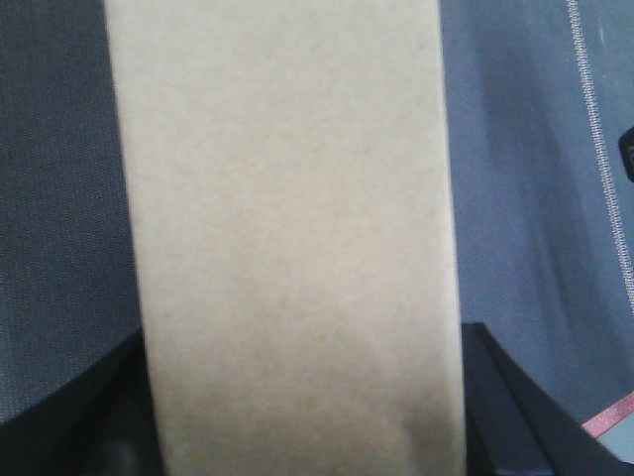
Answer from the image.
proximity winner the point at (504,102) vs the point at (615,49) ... point at (504,102)
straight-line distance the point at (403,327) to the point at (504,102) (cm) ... 45.0
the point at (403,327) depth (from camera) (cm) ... 7.2
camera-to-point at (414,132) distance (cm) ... 7.3
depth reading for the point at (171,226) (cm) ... 7.3
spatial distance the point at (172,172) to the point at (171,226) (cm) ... 0.8
